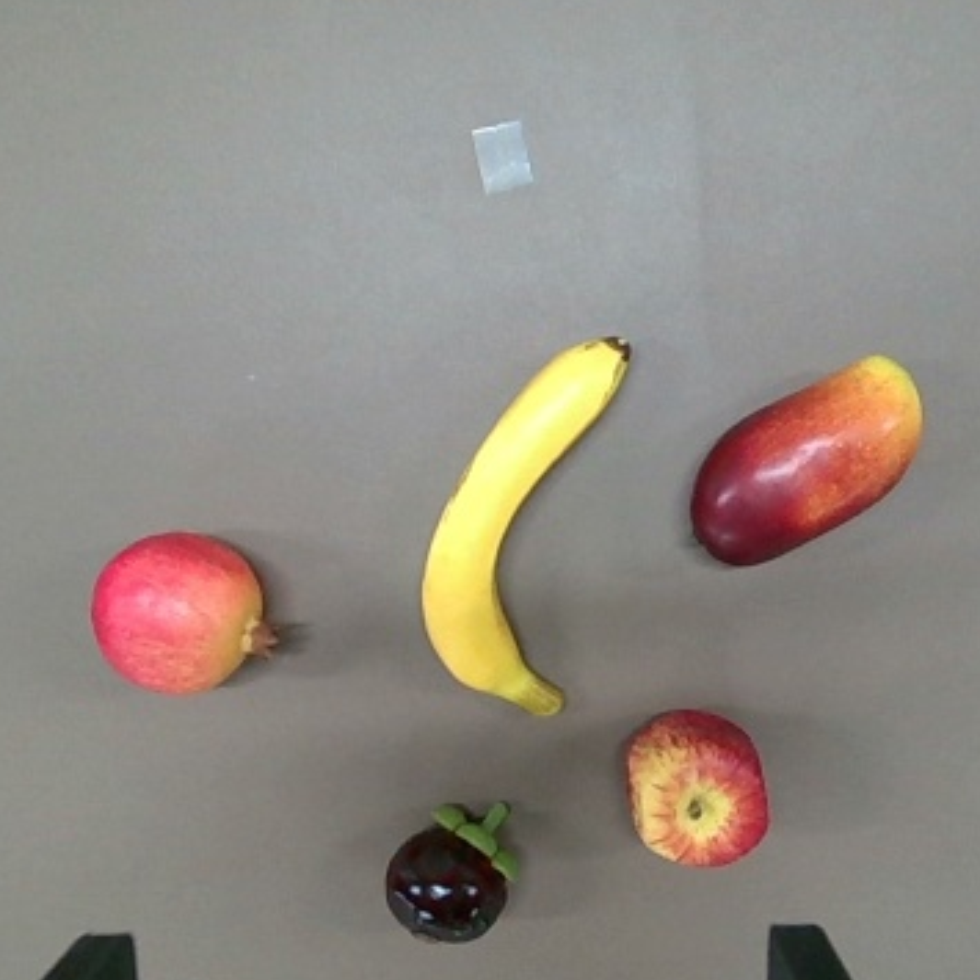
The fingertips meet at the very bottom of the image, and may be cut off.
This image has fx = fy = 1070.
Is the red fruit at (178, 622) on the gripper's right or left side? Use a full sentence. The lateral correction needed for the red fruit at (178, 622) is to the left.
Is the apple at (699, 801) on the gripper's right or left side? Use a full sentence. The lateral correction needed for the apple at (699, 801) is to the right.
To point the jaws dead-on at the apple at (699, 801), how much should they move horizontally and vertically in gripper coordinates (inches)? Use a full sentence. It's 3.5 in to the right and 3.3 in down in the gripper's frame.
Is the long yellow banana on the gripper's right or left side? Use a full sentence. The lateral correction needed for the long yellow banana is to the right.
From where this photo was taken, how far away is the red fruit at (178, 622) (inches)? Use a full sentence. The red fruit at (178, 622) lies at roughly 19.1 in from the camera.
